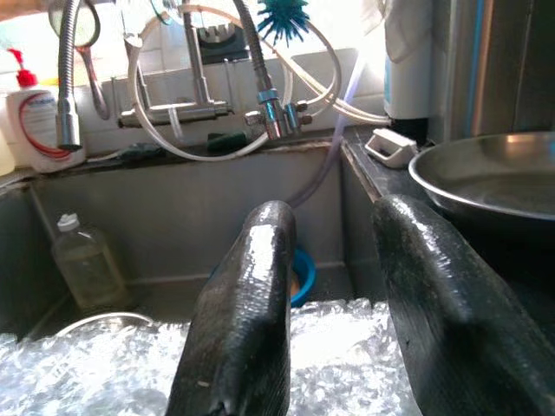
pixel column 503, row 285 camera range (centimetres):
6
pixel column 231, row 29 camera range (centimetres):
54
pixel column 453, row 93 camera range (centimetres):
33
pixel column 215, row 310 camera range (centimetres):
6
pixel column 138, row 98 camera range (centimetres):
52
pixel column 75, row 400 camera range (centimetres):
13
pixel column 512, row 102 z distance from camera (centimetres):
31
